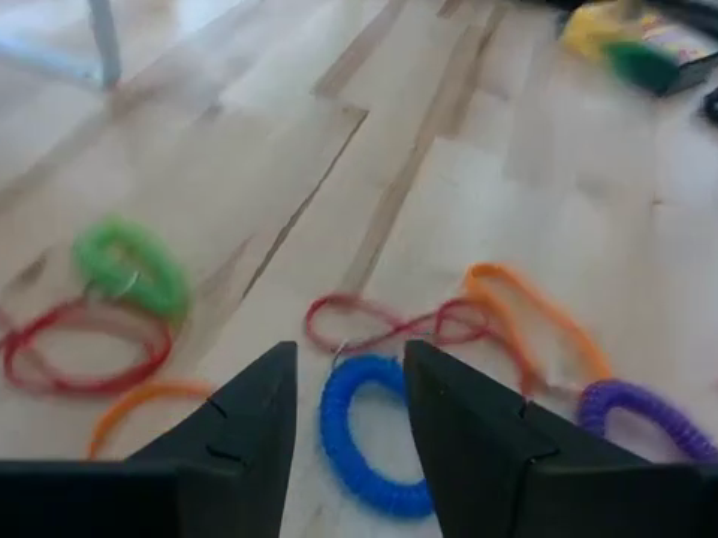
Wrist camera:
Turn the picture a quarter turn clockwise: would the purple coil at pixel (x=608, y=395) be above or below the blue coil at pixel (x=401, y=499)? Return JSON.
Answer: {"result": "below"}
If a robot wrongly reported which side of the purple coil at pixel (x=608, y=395) the blue coil at pixel (x=401, y=499) is on, what did it report, left or right? Return JSON.
Answer: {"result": "right"}
